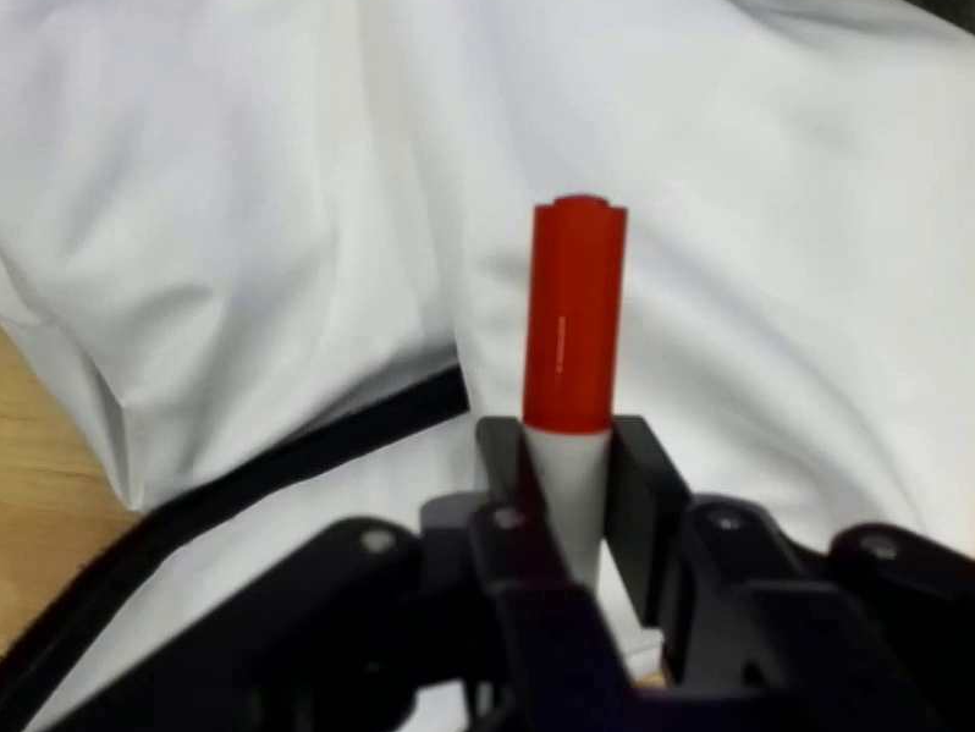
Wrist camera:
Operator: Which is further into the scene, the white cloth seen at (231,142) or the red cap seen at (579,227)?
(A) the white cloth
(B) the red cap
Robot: A
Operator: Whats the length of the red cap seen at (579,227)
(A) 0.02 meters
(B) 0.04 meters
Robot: B
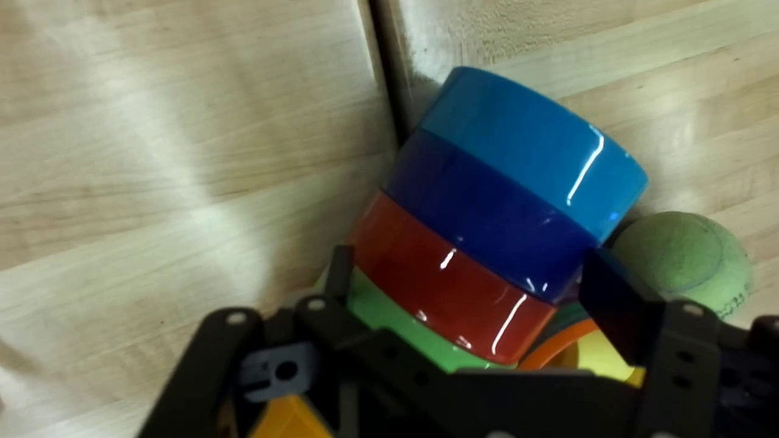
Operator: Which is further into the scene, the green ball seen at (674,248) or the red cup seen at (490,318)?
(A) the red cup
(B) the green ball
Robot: B
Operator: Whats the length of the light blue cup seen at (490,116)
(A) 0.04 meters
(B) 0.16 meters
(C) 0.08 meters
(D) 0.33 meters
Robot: C
